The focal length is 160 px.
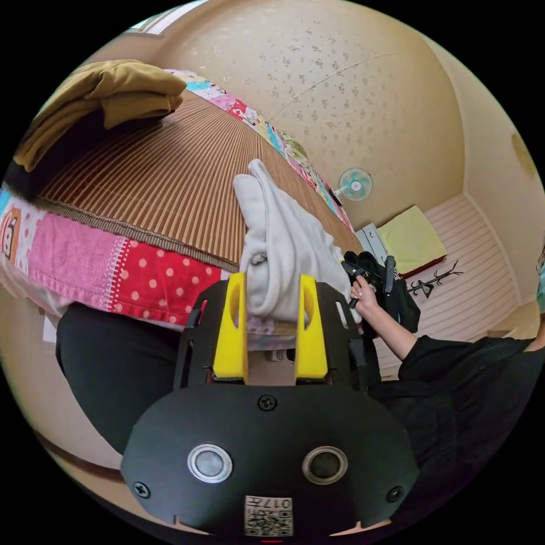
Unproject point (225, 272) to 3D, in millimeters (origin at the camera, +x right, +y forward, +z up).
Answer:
(-84, 254, 9)

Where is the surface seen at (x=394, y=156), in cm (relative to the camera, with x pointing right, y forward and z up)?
(156.3, 139.1, 160.5)

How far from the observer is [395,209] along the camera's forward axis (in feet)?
7.267

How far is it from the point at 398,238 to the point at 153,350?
122.47 inches

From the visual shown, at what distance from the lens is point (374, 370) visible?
574 millimetres

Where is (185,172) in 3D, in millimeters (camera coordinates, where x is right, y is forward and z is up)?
(-187, 255, 216)

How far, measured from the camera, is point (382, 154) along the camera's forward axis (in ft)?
4.564

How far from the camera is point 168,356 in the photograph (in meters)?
0.170

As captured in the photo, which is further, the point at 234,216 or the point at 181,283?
the point at 234,216

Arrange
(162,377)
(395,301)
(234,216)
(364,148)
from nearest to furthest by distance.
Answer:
(162,377) < (234,216) < (395,301) < (364,148)

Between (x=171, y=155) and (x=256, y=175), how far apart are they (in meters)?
0.202

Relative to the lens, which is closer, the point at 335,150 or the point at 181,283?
the point at 181,283

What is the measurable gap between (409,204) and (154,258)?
344.2 centimetres

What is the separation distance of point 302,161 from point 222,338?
1569 millimetres

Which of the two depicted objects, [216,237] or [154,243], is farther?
[216,237]

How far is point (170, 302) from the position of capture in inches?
7.45

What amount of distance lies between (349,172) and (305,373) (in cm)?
203.4

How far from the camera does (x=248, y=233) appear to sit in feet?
0.991

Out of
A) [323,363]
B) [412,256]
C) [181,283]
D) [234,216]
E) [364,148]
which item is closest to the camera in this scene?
[323,363]

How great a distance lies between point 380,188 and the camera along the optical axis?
6.161 feet

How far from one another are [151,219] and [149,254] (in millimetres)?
57

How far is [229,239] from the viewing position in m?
0.281

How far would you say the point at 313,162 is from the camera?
5.123ft
